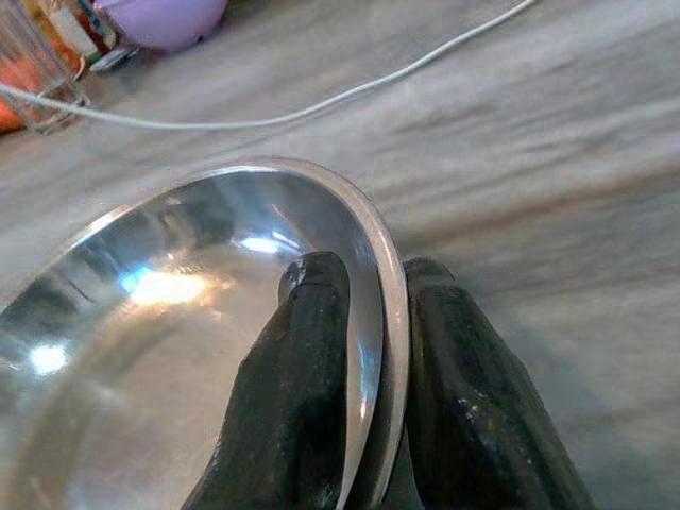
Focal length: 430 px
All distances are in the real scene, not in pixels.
* **distance the spot at pixel <616, 187> to the spot at pixel <481, 287>:** 5.3cm.
* **distance the spot at pixel <242, 78> to the spot at pixel <612, 242>:** 27.1cm.
* **distance the spot at pixel <612, 337> to the spot at pixel <256, 53>:** 32.2cm.
* **estimated depth of the spot at pixel <242, 78>:** 31.3cm.
* **distance camera to the spot at pixel <481, 287>:** 12.4cm.
* **the spot at pixel <616, 187>-to-spot at pixel <256, 53> depth gap:** 20.8cm.
* **farther one between the spot at pixel <612, 242> and the spot at pixel <492, 77>:** The spot at pixel <492, 77>.
* **the spot at pixel <612, 337> camera distance:** 10.3cm.
